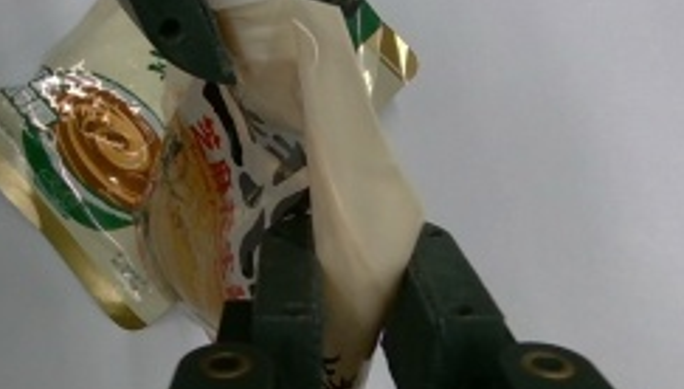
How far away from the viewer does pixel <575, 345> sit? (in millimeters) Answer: Pixel <575, 345> is at a depth of 299 millimeters.
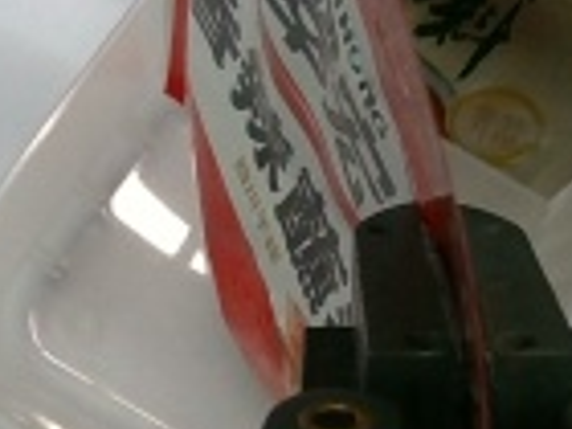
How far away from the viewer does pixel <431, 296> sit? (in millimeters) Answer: Pixel <431, 296> is at a depth of 90 millimeters.
